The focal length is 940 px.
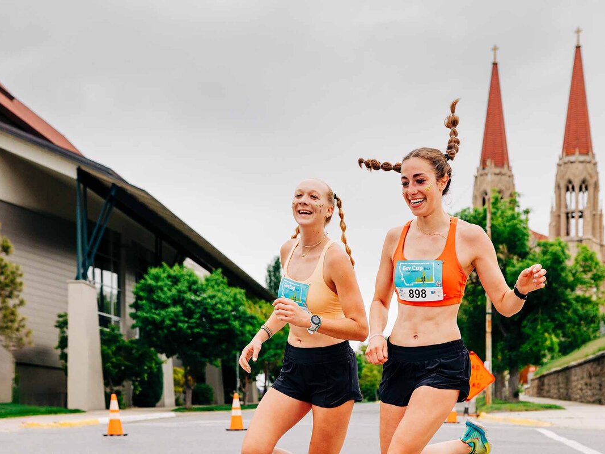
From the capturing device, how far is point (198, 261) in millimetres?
54391

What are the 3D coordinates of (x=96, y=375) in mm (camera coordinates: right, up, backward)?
(-8320, -6001, -37939)

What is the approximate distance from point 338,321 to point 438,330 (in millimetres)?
565

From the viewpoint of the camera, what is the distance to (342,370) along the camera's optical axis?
5.45 metres

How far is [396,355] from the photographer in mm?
5110

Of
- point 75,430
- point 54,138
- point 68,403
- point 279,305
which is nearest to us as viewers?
point 279,305

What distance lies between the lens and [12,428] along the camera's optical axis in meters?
20.8

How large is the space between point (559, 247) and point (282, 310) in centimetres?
3822

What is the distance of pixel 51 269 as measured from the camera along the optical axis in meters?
40.6

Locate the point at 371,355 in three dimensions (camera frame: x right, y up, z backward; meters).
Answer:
(0.36, -0.67, -4.91)

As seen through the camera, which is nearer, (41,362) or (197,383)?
(41,362)

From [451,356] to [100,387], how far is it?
34.7 meters

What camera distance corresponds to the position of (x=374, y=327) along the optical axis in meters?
5.18

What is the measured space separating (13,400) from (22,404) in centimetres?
65

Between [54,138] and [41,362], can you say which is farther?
[54,138]

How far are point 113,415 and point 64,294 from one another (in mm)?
26273

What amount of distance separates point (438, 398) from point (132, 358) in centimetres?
3668

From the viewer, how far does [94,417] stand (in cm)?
2662

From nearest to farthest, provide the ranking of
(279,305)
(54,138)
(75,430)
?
(279,305)
(75,430)
(54,138)

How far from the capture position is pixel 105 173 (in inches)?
1431

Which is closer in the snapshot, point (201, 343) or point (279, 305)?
point (279, 305)

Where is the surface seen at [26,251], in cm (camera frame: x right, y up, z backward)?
(-1118, -98, -3812)

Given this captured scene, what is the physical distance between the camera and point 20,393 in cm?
3633
